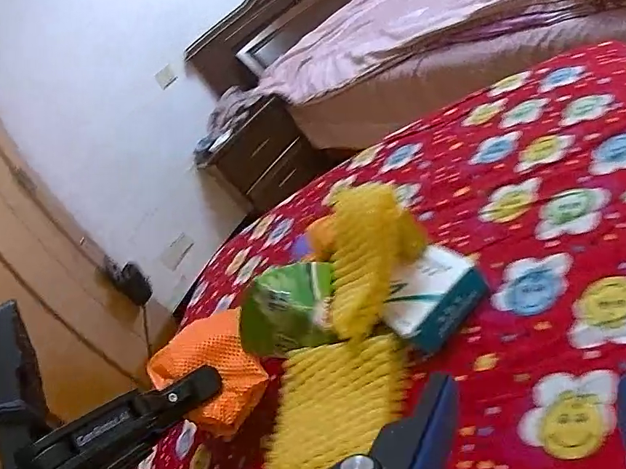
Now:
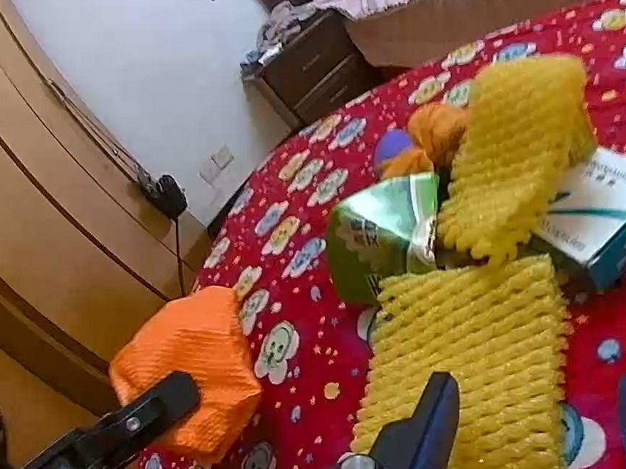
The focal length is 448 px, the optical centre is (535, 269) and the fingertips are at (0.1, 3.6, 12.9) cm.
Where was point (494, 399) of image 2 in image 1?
[349, 431]
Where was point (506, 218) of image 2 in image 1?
[356, 309]
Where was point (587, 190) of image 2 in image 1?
[416, 280]
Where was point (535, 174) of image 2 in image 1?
[371, 275]
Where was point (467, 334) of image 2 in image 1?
[338, 389]
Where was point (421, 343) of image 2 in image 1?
[310, 396]
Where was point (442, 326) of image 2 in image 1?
[323, 384]
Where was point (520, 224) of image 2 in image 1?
[369, 311]
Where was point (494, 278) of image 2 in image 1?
[355, 351]
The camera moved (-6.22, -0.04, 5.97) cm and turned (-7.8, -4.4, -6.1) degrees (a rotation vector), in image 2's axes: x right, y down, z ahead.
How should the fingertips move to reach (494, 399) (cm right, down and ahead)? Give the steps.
Same point in image 1: (349, 431)
Lens distortion: too large to triangulate
Estimated depth ≈ 13.3 cm
Right of the camera ≈ -1.3 cm
Down from the camera ≈ 4.0 cm
Offset = (right, down, depth) - fingertips = (-1.3, 4.0, 13.3) - (0.1, 3.6, 12.9) = (-1.4, 0.4, 0.4) cm
Between the fingers? yes
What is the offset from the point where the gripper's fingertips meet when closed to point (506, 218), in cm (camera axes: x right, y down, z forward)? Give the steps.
Same point in image 1: (356, 309)
Lens distortion: too large to triangulate
Estimated depth ≈ 15.0 cm
Right of the camera = (x - centre x) × depth / focal length = (506 - 535) × 15.0 / 448 = -1.0 cm
Down from the camera = (y - centre y) × depth / focal length = (218 - 269) × 15.0 / 448 = -1.7 cm
Offset = (right, down, depth) - fingertips = (-1.0, -1.7, 15.0) - (0.1, 3.6, 12.9) = (-1.1, -5.3, 2.1) cm
Between the fingers? no
